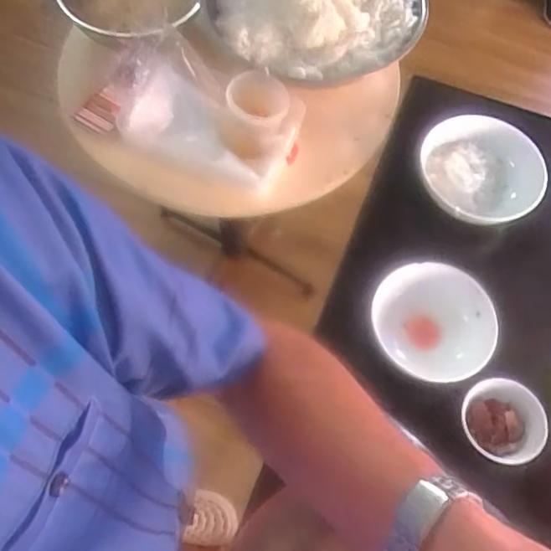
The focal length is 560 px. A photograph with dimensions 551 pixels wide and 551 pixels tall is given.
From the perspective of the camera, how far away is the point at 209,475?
1375mm

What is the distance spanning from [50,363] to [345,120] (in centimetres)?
77.0

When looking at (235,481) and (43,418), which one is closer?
(43,418)

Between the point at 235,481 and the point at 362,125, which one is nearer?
the point at 362,125

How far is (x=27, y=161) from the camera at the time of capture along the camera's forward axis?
0.26 m

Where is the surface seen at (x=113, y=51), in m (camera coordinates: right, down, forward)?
(-0.253, -0.350, 0.871)

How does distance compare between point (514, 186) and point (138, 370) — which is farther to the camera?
point (514, 186)

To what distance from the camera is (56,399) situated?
26.8 cm

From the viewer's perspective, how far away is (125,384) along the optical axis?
314mm

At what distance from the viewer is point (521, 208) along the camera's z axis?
0.86m

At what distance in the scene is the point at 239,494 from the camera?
1354 millimetres

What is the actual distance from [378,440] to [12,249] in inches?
8.22

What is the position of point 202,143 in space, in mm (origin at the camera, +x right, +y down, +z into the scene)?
(-115, -208, 878)

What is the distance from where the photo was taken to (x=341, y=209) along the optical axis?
1.53 metres

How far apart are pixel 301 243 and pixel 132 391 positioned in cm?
131.5

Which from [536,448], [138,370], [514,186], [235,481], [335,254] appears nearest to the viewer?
[138,370]

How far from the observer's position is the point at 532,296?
47.29 inches

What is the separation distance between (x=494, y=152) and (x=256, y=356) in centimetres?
68.5

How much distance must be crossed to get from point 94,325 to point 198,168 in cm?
60.5

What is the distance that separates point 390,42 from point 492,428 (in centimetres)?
59.6

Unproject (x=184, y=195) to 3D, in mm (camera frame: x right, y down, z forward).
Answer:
(-146, -128, 895)

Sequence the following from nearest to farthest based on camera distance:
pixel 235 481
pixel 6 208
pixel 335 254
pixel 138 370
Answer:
pixel 6 208, pixel 138 370, pixel 235 481, pixel 335 254

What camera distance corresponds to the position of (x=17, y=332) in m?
0.25
